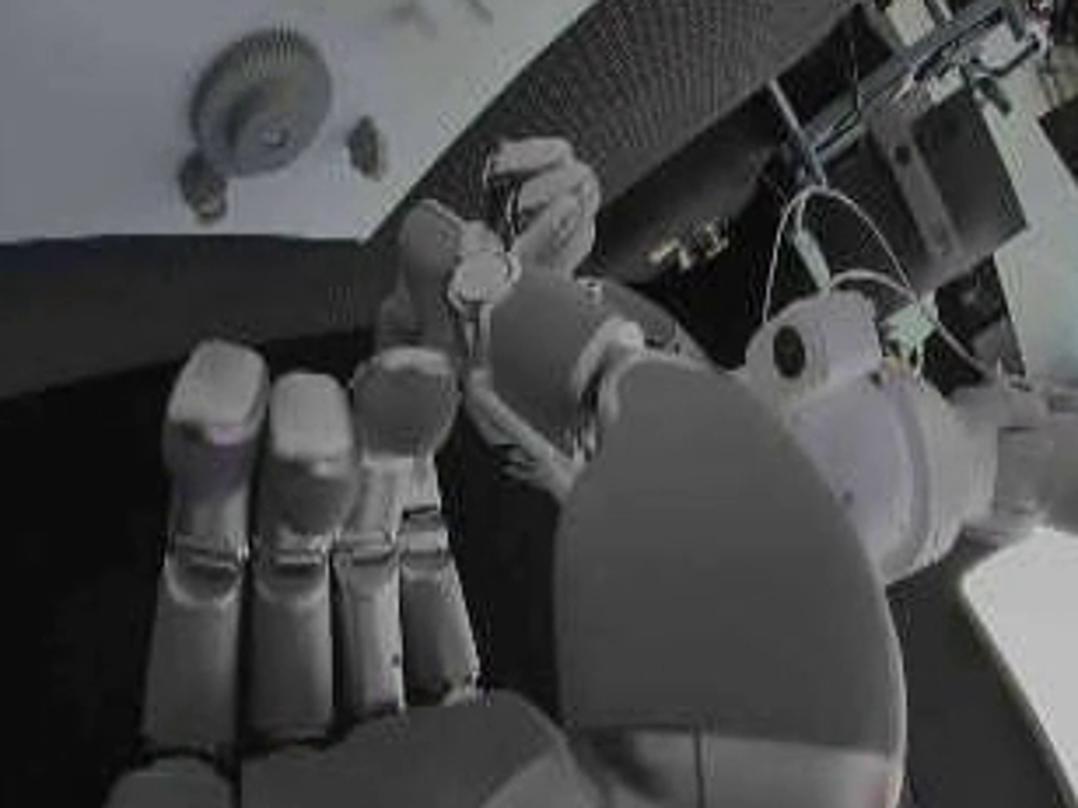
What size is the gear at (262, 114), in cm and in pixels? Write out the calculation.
Actual size ~ 4.7 cm
Endpoints: (244, 40), (276, 169)
Apparent size = sqrt((276 - 244)**2 + (169 - 40)**2) = 133 px
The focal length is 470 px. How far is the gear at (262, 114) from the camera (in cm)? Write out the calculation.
Depth = focal length * actual size / apparent size = 470 * 4.7 / 133 = 16.6 cm
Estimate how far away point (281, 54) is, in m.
0.148
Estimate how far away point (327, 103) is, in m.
0.179
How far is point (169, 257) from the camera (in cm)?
22.2
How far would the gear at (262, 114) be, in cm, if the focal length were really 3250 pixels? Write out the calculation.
Depth = focal length * actual size / apparent size = 3250 * 4.7 / 133 = 114.8 cm
